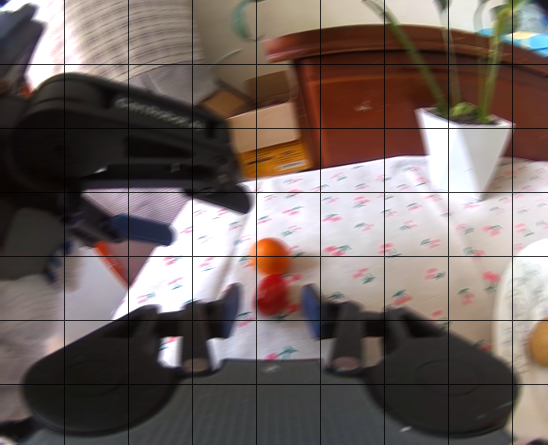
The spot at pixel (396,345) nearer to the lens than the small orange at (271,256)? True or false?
True.
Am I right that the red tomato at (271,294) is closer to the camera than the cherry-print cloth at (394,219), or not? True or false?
True.
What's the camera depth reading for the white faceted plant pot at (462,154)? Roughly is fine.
0.18m.
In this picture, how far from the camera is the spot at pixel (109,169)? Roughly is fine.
0.09m.
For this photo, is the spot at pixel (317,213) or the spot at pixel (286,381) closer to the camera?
The spot at pixel (286,381).
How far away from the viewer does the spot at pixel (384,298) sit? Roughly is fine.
0.15m.
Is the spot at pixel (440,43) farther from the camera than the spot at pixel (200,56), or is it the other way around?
The spot at pixel (200,56).
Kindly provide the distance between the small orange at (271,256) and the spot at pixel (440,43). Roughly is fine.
0.29m.
